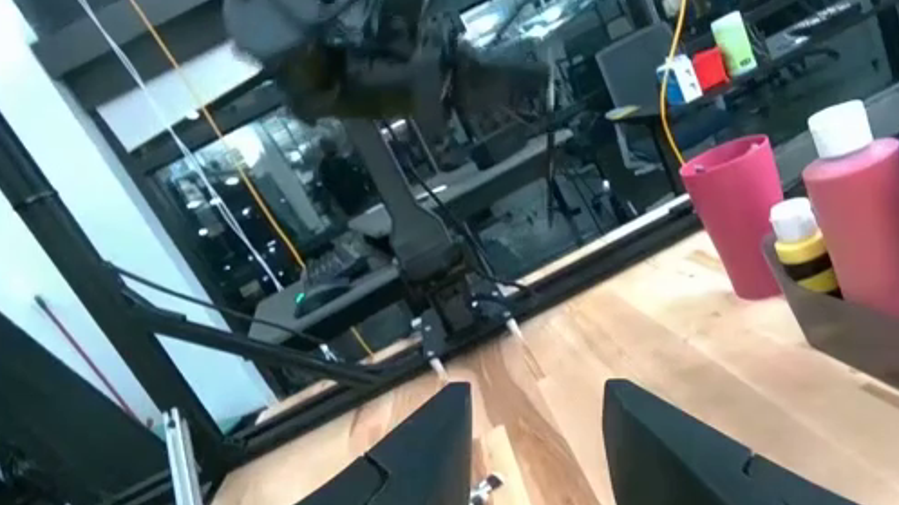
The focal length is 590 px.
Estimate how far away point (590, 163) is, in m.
3.653
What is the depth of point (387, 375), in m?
0.775
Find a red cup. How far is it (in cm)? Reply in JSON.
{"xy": [729, 174], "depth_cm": 48.6}
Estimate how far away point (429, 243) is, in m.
0.721
